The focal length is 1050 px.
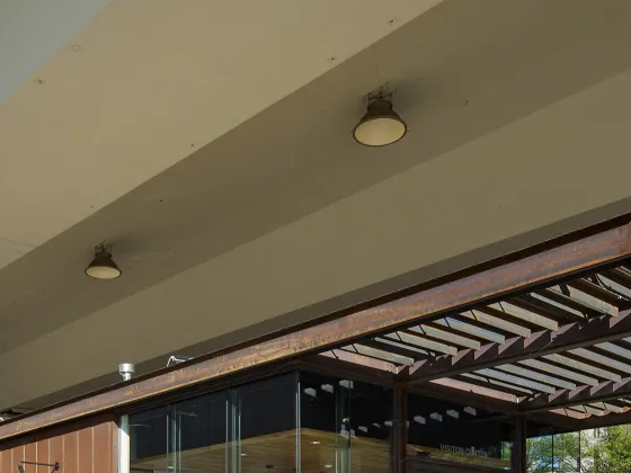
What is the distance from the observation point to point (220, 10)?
8.39 m

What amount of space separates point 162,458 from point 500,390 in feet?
15.2

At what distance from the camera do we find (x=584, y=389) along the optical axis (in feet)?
44.4

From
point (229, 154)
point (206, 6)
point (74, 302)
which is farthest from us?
point (74, 302)

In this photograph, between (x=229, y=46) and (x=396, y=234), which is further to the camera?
(x=396, y=234)

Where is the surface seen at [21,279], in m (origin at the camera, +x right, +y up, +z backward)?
(-5.36, -0.79, -18.72)

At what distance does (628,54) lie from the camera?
10.9m

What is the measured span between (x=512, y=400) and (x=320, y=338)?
17.1 feet

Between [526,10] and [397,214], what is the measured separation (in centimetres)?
460

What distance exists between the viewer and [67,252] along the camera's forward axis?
17272 mm

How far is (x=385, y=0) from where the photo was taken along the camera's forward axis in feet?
27.6

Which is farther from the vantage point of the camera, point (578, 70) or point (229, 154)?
point (229, 154)

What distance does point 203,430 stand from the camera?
13206 mm

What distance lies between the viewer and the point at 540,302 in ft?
30.5

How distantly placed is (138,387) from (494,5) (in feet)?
21.8

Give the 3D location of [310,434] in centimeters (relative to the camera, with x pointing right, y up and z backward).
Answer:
(-6, -221, -1158)

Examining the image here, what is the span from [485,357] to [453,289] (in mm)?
2519

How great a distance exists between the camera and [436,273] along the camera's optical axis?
1527 centimetres

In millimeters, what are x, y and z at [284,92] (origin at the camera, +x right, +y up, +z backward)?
(-300, 1304, -9801)

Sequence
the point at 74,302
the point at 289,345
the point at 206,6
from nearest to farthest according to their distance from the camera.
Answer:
the point at 206,6 → the point at 289,345 → the point at 74,302

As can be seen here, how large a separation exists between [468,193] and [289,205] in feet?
9.58

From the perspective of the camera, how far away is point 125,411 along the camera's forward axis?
14.5m

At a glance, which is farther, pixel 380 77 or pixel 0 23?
pixel 380 77
